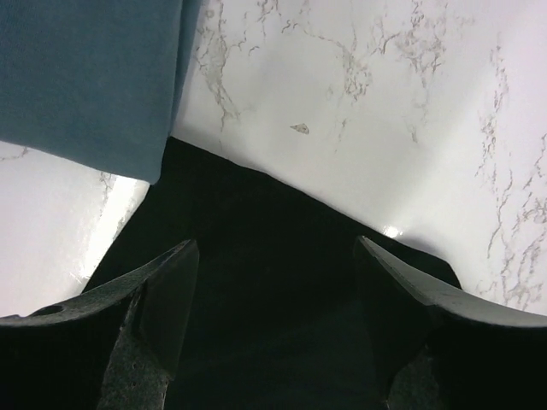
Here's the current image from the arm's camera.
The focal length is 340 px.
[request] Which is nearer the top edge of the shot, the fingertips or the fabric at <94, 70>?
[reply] The fabric at <94, 70>
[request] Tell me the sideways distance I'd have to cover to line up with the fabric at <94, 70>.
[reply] Left by 8.1 cm
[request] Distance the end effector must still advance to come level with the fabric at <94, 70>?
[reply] 6.1 cm
